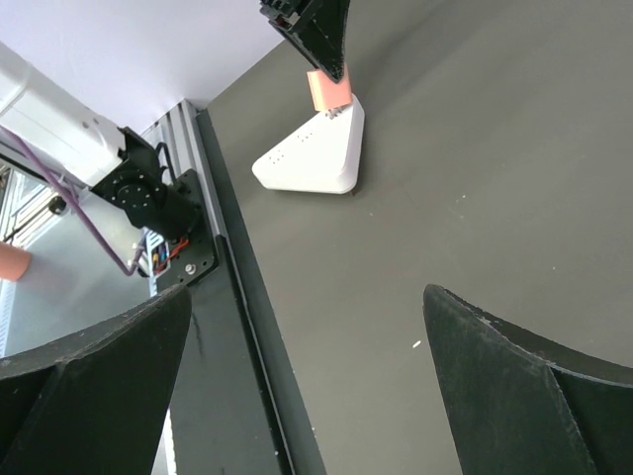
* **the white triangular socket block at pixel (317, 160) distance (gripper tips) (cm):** 29
